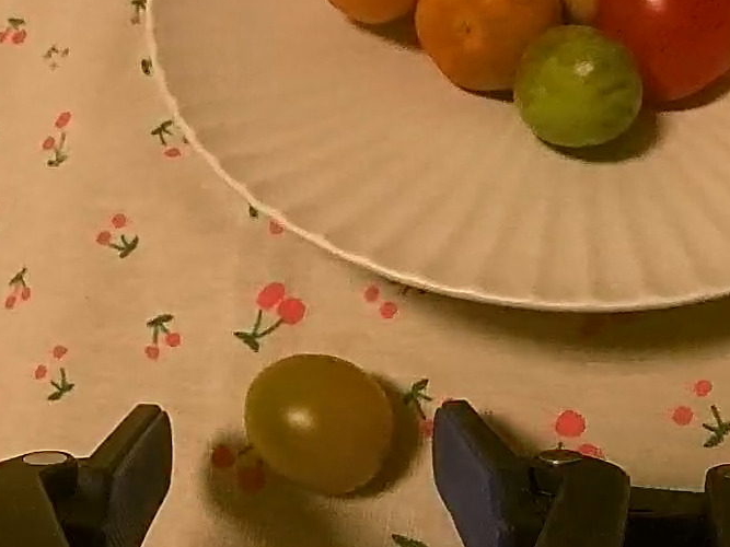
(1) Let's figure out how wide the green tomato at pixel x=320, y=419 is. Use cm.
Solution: 3.2
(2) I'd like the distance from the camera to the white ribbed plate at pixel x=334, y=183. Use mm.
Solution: 175
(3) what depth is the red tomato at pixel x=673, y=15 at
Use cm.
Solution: 16.8
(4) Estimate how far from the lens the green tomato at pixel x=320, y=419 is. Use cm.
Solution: 16.1
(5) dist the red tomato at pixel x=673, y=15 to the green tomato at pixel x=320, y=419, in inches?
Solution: 4.7
